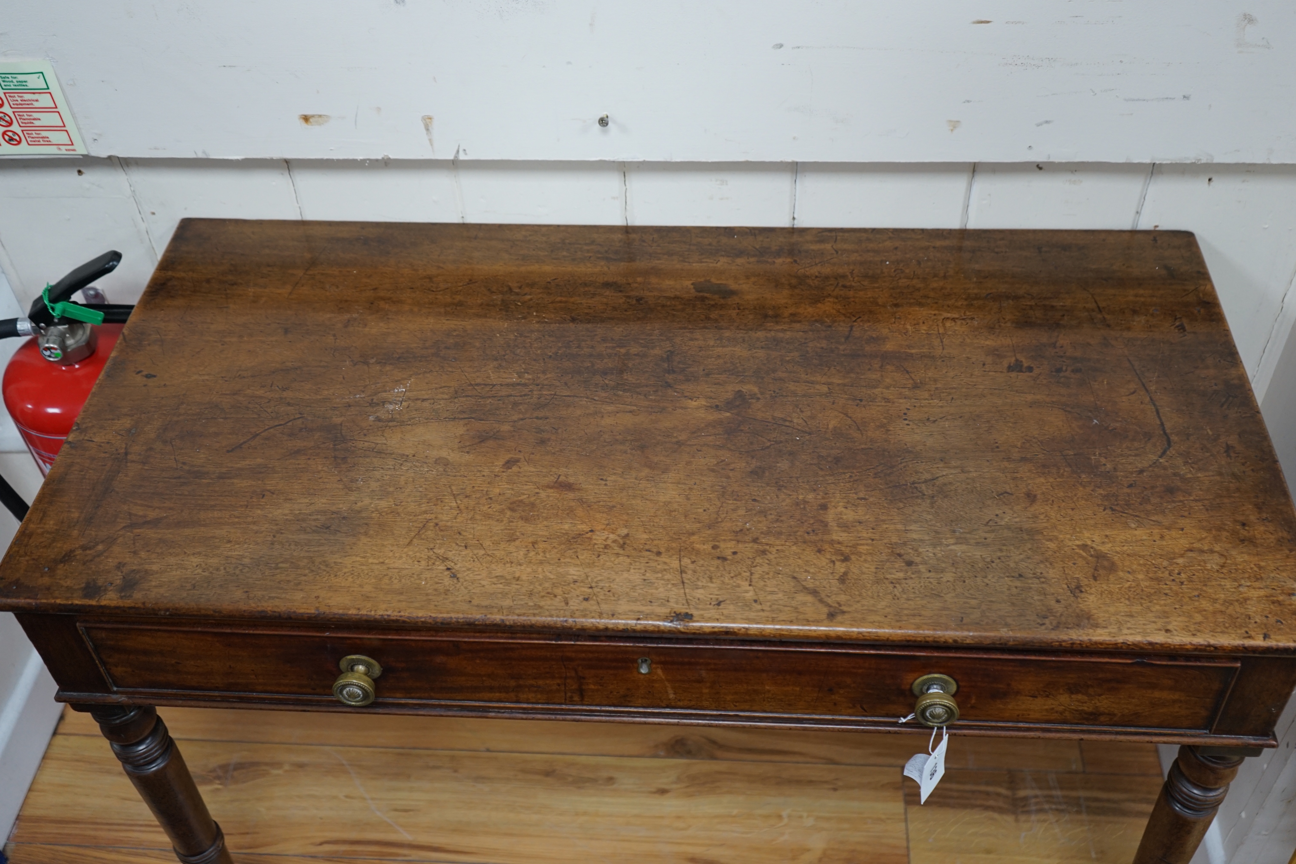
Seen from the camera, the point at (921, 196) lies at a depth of 137.7 centimeters.
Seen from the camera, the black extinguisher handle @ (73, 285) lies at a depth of 132.4 centimeters.
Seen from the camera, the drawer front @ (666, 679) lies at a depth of 114.1 centimeters.
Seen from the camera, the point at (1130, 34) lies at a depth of 126.3 centimeters.
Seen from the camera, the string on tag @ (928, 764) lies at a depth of 115.7 centimeters.
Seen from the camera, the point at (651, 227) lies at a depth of 140.5 centimeters.
